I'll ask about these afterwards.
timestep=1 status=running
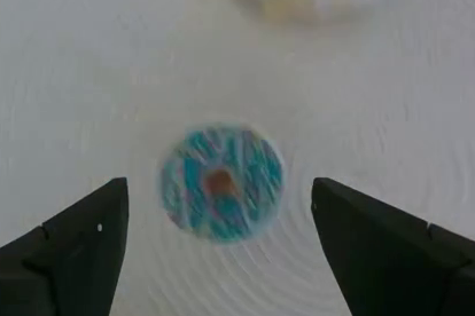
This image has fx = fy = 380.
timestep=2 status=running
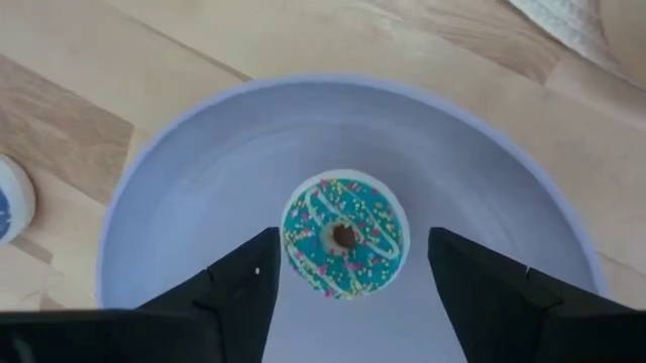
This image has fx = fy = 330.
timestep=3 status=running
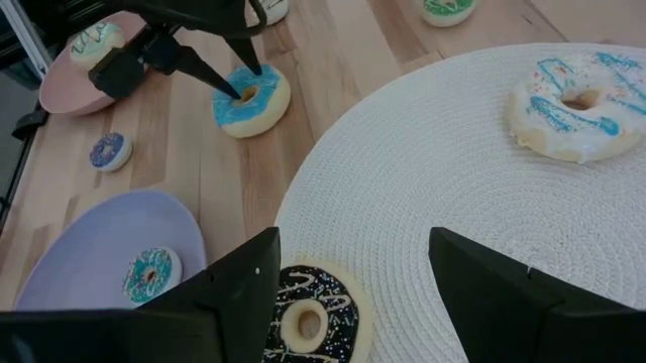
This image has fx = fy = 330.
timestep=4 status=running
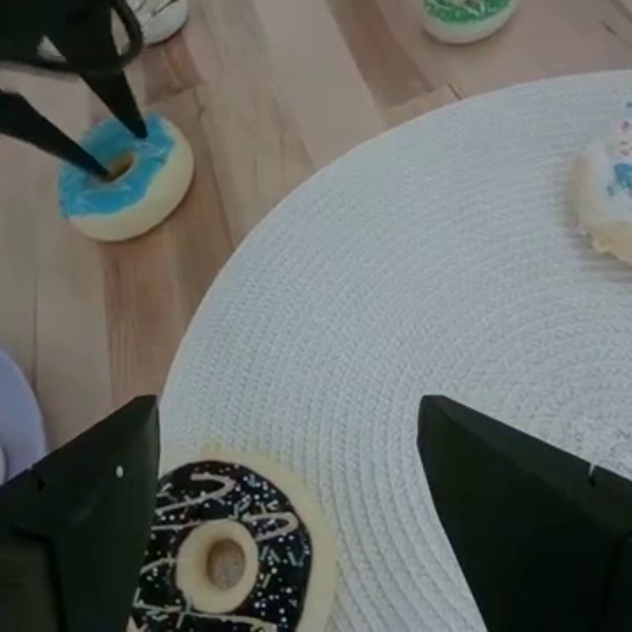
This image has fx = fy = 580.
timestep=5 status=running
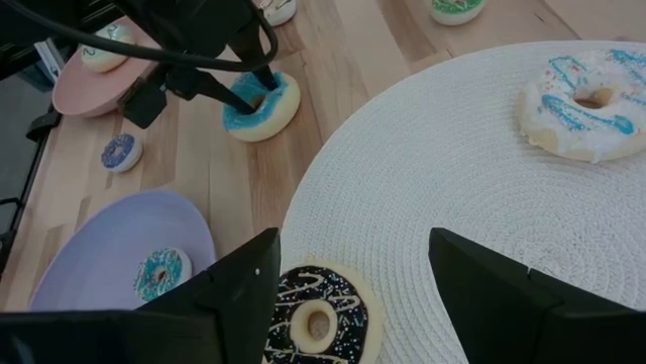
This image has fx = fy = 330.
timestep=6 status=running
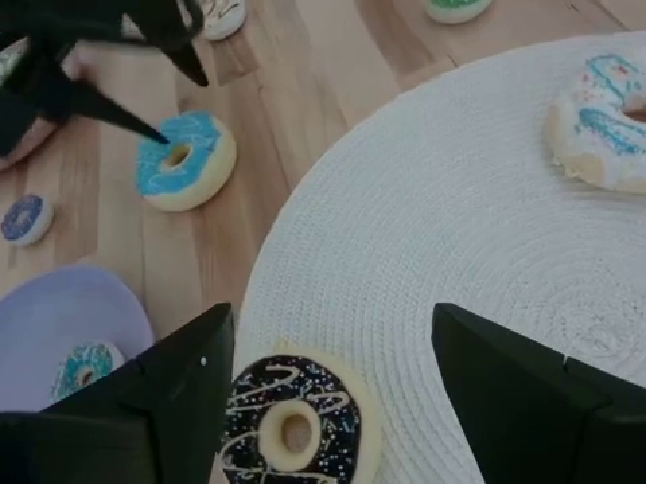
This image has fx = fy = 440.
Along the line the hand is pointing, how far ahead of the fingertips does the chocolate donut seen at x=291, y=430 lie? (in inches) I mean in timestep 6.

2.9 inches

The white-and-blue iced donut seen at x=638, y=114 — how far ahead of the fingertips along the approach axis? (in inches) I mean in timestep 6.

5.3 inches

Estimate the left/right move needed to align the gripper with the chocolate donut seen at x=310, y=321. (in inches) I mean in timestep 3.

left: 0.8 inches

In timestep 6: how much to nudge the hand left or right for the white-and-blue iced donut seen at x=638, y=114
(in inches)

right: 6.5 inches

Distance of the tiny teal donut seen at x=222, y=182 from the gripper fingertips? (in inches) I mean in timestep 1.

1.8 inches

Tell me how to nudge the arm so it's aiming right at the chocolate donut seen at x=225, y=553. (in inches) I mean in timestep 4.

left: 0.6 inches, down: 3.8 inches

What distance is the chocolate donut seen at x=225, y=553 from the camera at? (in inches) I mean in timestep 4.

8.3 inches

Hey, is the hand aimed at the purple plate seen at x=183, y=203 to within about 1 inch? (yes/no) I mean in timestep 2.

no

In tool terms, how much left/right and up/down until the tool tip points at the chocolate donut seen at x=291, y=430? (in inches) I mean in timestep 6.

left: 0.5 inches, down: 4.0 inches

